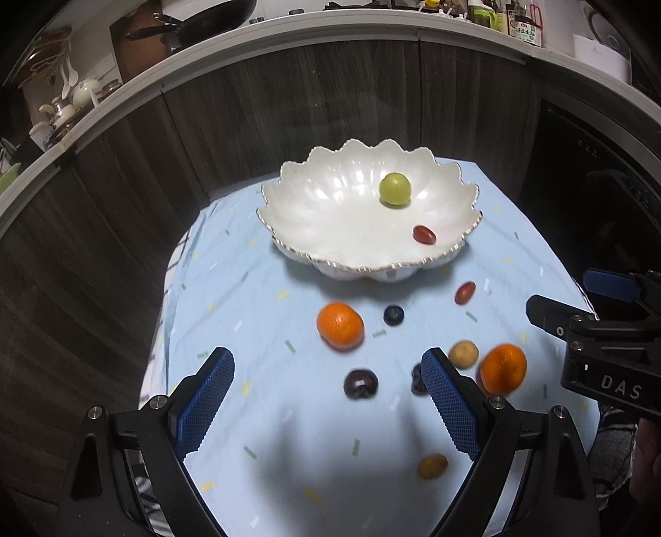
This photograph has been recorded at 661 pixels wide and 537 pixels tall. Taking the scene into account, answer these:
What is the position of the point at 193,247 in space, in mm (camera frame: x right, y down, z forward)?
(-214, -53, 366)

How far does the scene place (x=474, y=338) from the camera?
0.729 ft

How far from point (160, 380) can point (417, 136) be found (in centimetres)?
72.6

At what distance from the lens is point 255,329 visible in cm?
26.5

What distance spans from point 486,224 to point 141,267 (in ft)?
3.344

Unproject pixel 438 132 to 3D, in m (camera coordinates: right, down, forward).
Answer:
(0.294, -0.393, 0.542)

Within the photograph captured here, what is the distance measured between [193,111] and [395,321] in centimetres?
59.8

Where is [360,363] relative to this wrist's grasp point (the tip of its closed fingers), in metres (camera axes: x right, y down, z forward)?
(0.031, 0.043, 0.098)

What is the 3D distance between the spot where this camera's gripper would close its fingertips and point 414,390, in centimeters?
11.5

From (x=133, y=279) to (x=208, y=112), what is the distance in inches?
24.24

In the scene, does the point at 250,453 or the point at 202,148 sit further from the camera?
the point at 202,148

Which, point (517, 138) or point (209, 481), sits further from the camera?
point (517, 138)

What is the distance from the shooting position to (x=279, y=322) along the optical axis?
26.7cm

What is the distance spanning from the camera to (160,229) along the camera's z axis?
65.8 cm

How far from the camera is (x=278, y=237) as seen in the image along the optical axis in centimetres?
26.6

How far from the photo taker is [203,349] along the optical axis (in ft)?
0.837

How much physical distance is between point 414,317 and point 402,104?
52.5 centimetres

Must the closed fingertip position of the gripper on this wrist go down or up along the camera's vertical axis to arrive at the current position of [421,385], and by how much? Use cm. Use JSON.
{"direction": "down", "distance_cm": 5.2}

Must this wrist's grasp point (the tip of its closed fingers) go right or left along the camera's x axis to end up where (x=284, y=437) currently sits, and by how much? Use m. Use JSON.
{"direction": "left", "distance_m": 0.037}

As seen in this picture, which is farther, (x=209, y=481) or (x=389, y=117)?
(x=389, y=117)

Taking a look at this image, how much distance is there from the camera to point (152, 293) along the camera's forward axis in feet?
2.635

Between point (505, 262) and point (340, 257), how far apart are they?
0.217m

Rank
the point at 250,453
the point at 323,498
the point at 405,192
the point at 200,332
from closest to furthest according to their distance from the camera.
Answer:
the point at 323,498
the point at 250,453
the point at 200,332
the point at 405,192

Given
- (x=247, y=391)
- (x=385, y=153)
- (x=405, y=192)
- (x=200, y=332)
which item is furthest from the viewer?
(x=385, y=153)

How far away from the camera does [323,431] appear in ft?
0.629

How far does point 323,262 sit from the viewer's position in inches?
8.79

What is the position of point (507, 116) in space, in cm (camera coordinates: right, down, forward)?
(52.5, -47.8, 47.9)
